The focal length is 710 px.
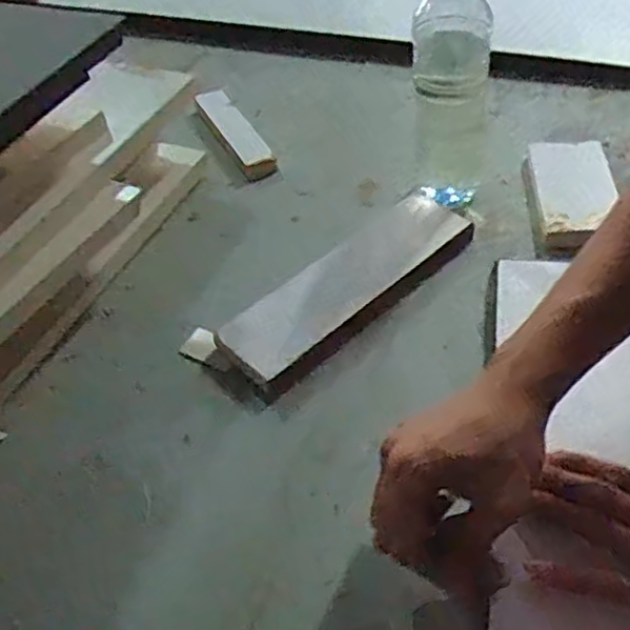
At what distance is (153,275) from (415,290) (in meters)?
0.228

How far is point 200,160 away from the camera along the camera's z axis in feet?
2.322

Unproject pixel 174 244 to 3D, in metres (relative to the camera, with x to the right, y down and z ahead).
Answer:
(-0.128, -0.064, 0.651)

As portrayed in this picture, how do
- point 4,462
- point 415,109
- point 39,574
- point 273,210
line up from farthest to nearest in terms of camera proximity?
point 415,109 > point 273,210 > point 4,462 > point 39,574

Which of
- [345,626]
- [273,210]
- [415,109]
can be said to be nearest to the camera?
[345,626]

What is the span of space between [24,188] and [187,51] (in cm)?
42.9

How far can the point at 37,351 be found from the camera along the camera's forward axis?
0.539 metres

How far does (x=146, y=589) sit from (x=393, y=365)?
0.769 feet

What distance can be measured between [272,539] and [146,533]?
8.4 centimetres

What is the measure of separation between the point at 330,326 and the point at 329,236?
123mm

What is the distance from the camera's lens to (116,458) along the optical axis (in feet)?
1.676

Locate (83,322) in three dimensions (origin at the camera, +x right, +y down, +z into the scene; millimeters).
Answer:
(-184, 6, 575)

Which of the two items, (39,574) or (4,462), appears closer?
(39,574)

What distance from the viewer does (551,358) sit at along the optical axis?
0.386m

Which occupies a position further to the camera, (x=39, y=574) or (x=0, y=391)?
(x=0, y=391)

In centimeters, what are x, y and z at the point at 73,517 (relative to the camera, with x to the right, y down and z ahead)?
(-15.9, 13.4, 48.0)

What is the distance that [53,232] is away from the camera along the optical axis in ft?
1.799

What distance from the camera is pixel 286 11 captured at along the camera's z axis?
2.730ft

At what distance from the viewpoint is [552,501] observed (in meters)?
0.417

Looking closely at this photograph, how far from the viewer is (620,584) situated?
0.387 metres

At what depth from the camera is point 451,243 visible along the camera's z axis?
1.992 feet

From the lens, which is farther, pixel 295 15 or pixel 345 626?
pixel 295 15

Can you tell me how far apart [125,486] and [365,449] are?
0.167 metres
